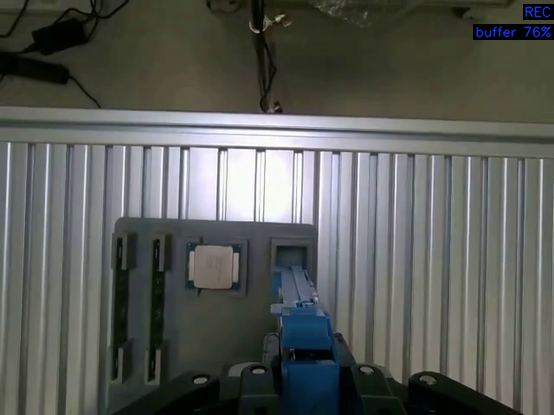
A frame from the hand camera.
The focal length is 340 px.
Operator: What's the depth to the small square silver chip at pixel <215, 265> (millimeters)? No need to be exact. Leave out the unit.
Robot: 331
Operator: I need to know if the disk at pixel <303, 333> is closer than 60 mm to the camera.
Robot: nope
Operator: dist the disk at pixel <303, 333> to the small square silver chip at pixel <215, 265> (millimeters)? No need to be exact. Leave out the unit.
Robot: 227
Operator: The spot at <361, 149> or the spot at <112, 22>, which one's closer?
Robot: spot at <361, 149>
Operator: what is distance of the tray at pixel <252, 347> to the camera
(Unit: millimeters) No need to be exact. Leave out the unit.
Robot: 343
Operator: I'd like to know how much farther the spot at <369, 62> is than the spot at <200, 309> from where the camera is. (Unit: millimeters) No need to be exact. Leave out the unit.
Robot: 907
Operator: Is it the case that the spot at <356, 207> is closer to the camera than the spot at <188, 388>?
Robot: nope
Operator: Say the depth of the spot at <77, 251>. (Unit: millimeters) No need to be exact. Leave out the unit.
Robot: 350
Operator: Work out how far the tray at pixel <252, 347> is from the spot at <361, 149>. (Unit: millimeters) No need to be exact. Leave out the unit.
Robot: 234
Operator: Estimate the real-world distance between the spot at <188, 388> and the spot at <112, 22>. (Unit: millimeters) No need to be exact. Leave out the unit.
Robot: 1448
